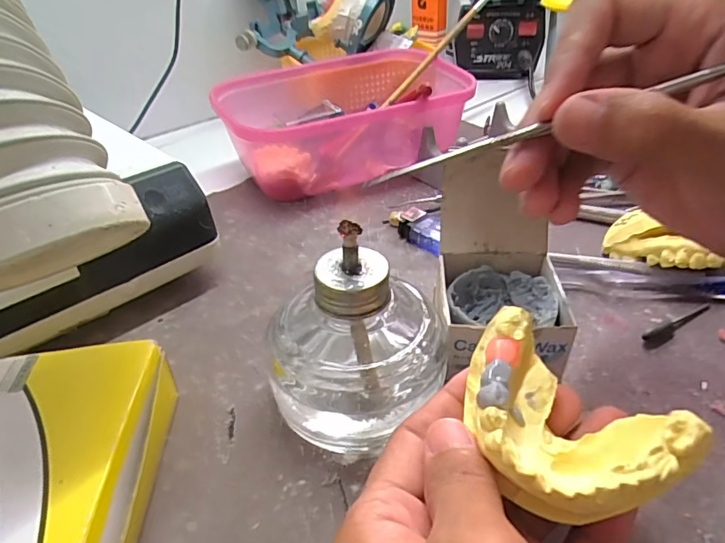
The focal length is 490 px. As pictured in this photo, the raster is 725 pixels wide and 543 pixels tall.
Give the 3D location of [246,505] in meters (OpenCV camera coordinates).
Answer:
(-0.043, 0.087, 0.182)

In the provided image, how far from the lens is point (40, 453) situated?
169mm

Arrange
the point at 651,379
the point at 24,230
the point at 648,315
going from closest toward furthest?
the point at 24,230
the point at 651,379
the point at 648,315

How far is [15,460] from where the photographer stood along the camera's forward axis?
0.166 meters

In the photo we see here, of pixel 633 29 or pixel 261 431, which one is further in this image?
pixel 261 431

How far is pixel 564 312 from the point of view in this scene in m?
0.217

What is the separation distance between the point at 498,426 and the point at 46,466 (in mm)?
147

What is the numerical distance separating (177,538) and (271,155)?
264mm

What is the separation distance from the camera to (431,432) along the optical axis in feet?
0.507

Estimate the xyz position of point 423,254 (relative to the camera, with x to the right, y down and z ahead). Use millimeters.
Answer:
(39, -11, 309)

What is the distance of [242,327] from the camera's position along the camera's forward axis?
0.261 m

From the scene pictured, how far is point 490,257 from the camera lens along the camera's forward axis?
0.247m

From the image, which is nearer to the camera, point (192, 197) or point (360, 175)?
point (192, 197)

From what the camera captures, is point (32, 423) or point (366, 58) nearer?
point (32, 423)

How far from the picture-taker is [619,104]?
15.0cm

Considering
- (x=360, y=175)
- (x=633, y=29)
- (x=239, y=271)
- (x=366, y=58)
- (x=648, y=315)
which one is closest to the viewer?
(x=633, y=29)

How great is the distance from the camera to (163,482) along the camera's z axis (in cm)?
19.3

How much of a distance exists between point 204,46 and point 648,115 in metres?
0.511

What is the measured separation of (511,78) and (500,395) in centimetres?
55.7

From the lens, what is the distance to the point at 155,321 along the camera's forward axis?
0.879 ft

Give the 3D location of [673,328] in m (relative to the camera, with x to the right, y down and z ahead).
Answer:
(0.155, 0.028, 0.245)

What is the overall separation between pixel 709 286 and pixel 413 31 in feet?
1.146
